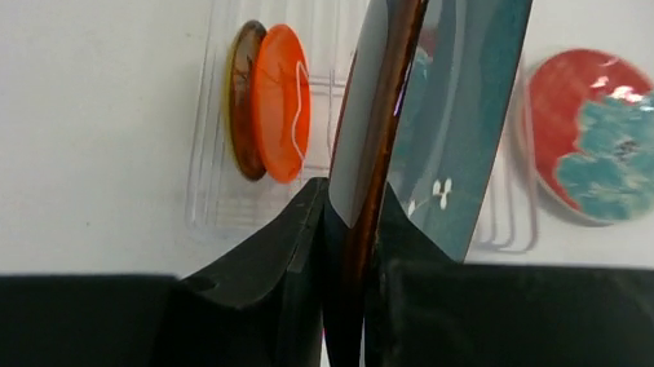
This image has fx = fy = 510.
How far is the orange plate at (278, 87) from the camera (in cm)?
47.1
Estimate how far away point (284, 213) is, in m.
0.112
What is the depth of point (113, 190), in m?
0.497
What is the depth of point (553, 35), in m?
0.657
